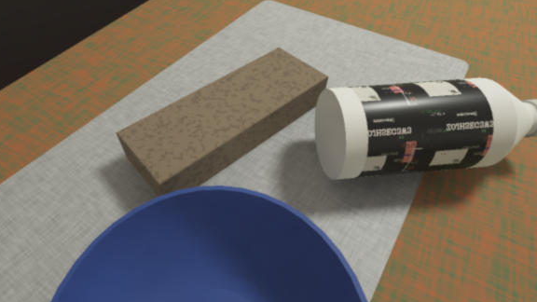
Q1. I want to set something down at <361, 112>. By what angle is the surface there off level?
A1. 19°.

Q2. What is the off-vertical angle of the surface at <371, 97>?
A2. 89°.

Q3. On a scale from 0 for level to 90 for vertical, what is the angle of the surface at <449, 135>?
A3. 53°.

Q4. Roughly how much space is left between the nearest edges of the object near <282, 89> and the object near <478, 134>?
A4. 0.7 in.

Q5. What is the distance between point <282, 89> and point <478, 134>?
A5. 5.8 in.

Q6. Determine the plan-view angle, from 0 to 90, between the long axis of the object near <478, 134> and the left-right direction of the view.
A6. 9°.

